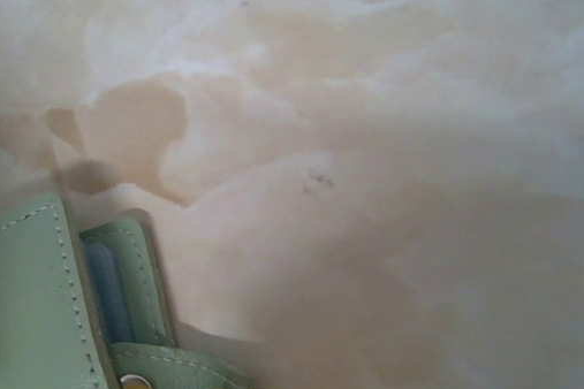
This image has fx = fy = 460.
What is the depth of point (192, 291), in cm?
10.1
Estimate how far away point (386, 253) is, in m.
0.09
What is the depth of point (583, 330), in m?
0.07
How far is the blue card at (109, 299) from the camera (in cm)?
10.4
